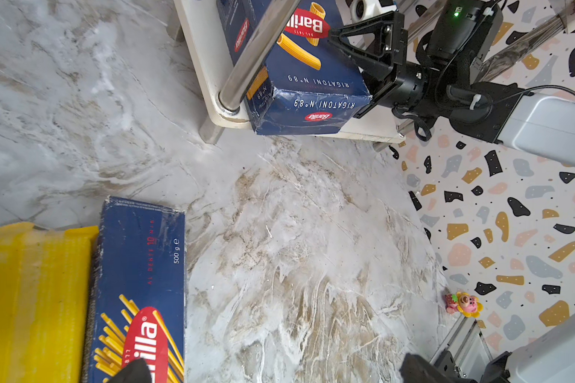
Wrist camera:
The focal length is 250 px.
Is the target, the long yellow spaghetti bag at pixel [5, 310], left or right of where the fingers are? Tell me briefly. Left.
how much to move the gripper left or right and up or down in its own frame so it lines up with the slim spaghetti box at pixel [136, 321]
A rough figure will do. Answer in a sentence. The sideways and vertical offset from the gripper's axis to the slim spaghetti box at pixel [136, 321] is 11 centimetres to the left and 7 centimetres down.
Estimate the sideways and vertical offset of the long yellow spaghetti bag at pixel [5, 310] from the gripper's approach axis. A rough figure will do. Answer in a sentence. The in-plane displacement from the gripper axis to the long yellow spaghetti bag at pixel [5, 310] amounts to 19 centimetres to the left and 4 centimetres down.
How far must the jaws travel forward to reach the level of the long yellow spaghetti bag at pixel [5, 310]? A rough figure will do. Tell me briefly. 7 centimetres along the approach axis.
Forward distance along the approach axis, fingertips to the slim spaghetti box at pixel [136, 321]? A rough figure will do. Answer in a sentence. The slim spaghetti box at pixel [136, 321] is 9 centimetres ahead.
